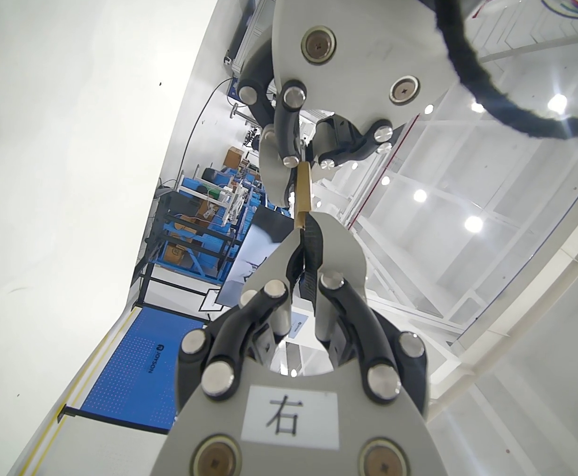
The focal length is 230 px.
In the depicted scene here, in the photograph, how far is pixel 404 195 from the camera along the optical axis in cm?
596.7

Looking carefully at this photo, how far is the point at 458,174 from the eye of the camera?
4.721 m

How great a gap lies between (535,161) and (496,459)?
16.706ft

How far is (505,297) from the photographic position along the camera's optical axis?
3.430 m

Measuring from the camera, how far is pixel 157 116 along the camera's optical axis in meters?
0.344

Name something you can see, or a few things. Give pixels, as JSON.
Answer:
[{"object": "brass lock", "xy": [302, 191]}]

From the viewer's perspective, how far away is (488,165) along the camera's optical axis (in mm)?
4169

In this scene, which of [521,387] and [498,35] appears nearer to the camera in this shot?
[521,387]

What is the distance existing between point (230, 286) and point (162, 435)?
176.7 cm

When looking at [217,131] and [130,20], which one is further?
[217,131]

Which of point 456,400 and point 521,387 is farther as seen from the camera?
point 456,400

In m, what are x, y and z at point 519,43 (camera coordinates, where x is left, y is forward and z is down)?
(-4.340, 3.452, -3.656)

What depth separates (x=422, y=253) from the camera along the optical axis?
5.312 m

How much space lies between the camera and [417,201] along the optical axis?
559.9 centimetres

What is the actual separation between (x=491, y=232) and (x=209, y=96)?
5289mm

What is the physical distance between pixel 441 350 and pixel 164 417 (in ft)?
13.128

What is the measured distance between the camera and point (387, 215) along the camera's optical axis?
6.433 metres

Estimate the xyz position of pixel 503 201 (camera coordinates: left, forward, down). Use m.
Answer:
(-4.080, 3.935, -0.686)
